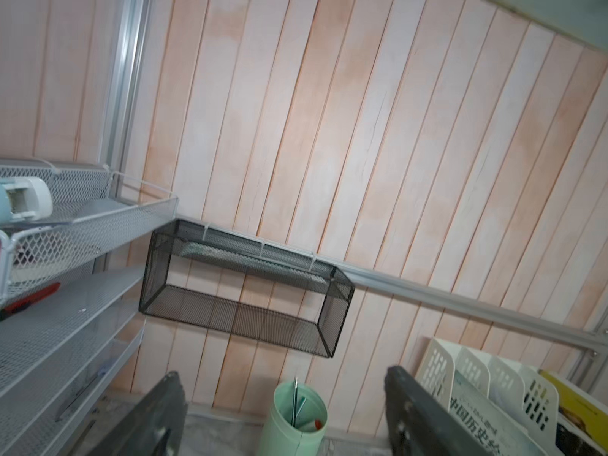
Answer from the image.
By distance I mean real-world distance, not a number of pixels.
Pixel (361, 396) lies at a distance from pixel (366, 143) of about 54 cm.
The estimated depth of pixel (558, 85) from the camera is 56 cm.
Pixel (117, 167) has a depth from the camera of 43 cm.
